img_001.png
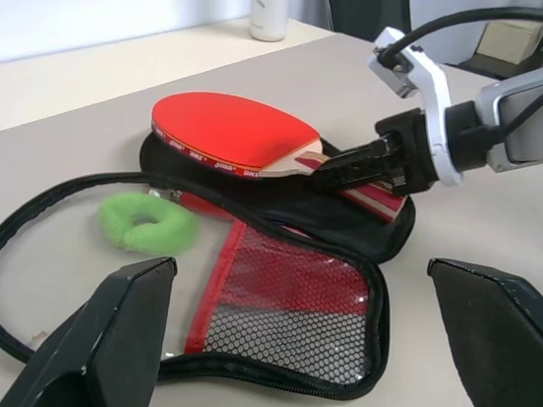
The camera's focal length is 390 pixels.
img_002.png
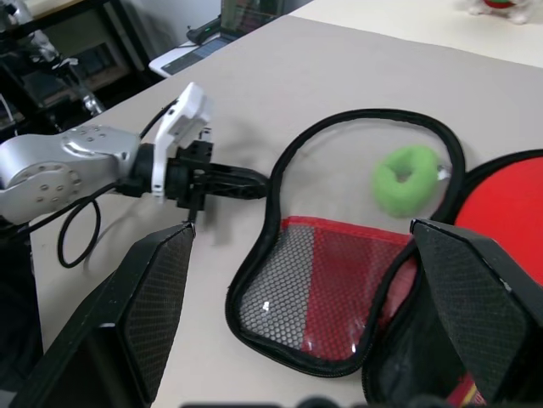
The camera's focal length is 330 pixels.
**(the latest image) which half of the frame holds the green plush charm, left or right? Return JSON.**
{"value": "right"}

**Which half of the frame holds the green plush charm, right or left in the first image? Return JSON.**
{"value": "left"}

